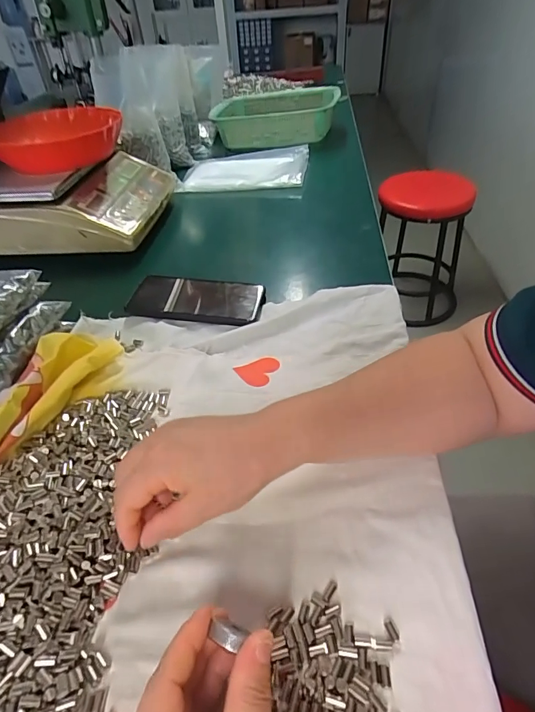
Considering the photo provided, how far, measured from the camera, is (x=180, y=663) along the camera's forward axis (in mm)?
200

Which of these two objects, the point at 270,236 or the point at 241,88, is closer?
the point at 270,236

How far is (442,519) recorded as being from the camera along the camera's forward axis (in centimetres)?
30.1

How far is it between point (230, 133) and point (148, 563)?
94.8 centimetres

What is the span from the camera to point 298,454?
0.276 meters

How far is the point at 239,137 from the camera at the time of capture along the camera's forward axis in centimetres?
98.0

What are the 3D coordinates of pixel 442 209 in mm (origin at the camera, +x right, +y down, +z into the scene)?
(565, -475, 1362)

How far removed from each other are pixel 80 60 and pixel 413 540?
1.577 m

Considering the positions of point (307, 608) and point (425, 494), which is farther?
point (425, 494)

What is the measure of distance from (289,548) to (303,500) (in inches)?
1.54

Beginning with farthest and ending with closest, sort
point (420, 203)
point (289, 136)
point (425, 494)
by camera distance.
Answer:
1. point (420, 203)
2. point (289, 136)
3. point (425, 494)

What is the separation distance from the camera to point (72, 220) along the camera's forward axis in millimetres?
599

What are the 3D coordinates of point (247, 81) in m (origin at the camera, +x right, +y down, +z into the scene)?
(-0.061, -0.851, 1.306)

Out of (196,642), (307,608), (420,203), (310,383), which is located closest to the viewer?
(196,642)

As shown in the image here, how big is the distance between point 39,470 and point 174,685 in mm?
212

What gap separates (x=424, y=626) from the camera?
0.255m

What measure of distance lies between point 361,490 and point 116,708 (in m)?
0.203

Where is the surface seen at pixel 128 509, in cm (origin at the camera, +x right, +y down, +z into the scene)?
(-8.6, 9.5, 26.0)

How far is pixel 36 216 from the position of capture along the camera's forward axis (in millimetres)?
598

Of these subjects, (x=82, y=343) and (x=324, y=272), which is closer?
(x=82, y=343)

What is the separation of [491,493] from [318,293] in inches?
12.29

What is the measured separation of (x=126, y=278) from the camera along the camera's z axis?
680mm

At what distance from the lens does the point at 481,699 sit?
228mm
